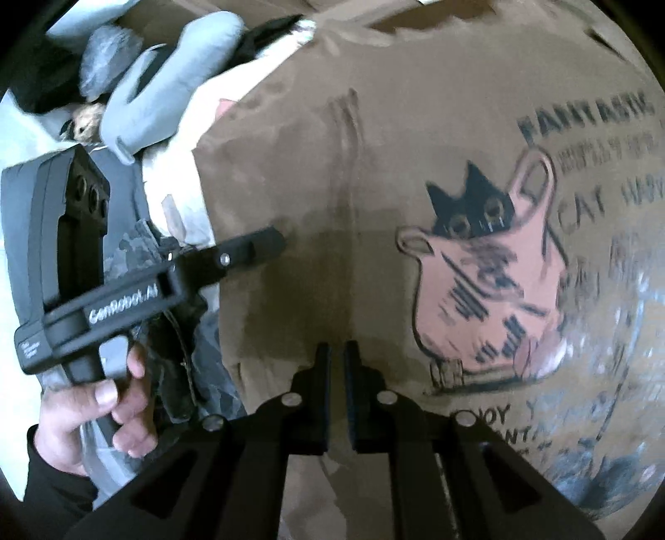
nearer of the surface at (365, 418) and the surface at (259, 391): surface at (365, 418)
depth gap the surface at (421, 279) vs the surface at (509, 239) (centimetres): 3
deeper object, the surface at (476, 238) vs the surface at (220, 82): surface at (220, 82)
